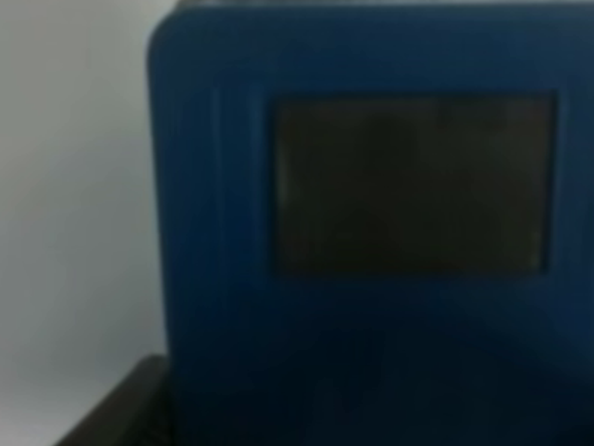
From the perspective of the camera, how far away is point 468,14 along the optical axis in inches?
3.52

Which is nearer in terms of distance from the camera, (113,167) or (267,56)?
(267,56)

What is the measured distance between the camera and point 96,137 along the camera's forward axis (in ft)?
0.556

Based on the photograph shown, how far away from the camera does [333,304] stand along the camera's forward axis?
0.098 m

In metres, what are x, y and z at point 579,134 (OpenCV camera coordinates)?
(0.029, -0.009, 0.092)

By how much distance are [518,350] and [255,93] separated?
3.9 centimetres

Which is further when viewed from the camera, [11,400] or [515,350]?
[11,400]

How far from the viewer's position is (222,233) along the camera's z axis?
96 millimetres

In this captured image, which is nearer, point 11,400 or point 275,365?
point 275,365

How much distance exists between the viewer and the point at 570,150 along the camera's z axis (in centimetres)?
9.2

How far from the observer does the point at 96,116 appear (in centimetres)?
16.8

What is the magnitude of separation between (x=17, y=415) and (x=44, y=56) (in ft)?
0.239

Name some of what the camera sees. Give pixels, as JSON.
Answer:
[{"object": "eraser", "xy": [402, 149]}]

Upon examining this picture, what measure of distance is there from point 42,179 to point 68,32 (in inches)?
1.09

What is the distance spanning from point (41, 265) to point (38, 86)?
1.36 inches

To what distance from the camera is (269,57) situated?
91mm

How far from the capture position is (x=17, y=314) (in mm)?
181

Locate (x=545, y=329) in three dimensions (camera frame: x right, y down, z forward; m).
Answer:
(0.027, 0.011, 0.097)
